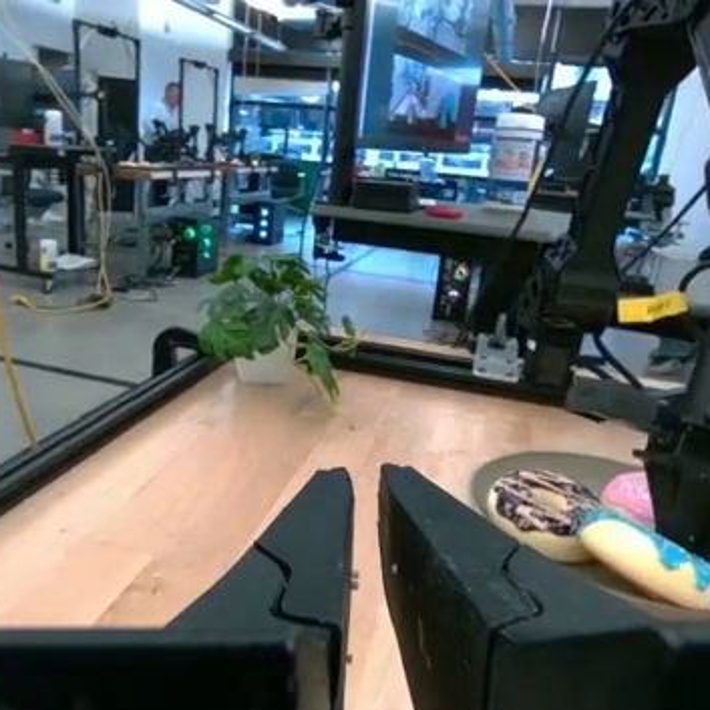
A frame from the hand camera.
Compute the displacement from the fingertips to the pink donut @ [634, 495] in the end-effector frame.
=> 213 mm right, then 172 mm down, then 281 mm forward.
